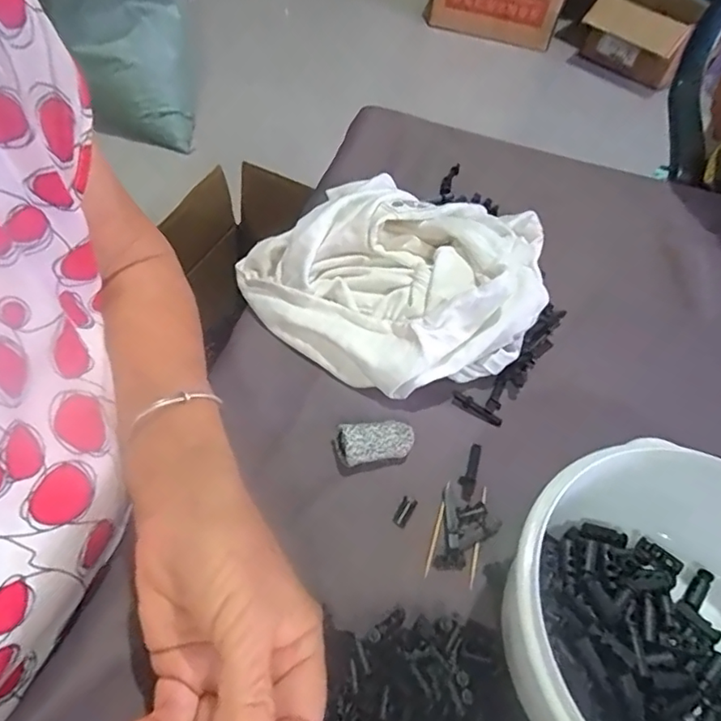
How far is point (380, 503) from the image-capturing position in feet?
1.08

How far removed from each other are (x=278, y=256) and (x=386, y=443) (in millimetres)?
166

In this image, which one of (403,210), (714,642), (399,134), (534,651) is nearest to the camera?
(534,651)

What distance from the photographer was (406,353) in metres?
0.35

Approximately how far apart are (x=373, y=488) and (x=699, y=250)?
0.36 meters

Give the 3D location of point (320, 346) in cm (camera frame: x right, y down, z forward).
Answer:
(-2.7, -1.0, 37.7)

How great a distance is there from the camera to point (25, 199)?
22.3 cm

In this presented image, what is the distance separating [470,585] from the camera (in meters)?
0.30

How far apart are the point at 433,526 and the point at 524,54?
2.10m

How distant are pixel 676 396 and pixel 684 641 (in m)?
0.23

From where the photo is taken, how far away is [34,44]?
0.705 ft

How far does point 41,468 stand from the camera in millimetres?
224

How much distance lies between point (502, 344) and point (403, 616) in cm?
18.3

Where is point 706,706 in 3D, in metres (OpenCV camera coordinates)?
(0.168, 0.168, 0.268)

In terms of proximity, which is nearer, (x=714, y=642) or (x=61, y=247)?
(x=61, y=247)

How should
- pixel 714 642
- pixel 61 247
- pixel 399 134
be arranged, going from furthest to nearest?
pixel 399 134, pixel 714 642, pixel 61 247

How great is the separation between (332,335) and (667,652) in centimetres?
25.5

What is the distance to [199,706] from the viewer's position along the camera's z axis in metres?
0.23

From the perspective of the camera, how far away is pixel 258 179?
84.0 centimetres

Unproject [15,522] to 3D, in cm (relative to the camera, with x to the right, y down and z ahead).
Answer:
(-13.9, 6.5, 22.2)

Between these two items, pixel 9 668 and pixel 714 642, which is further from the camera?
pixel 714 642

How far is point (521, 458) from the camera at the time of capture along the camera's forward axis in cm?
34.6

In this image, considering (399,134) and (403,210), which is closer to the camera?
(403,210)
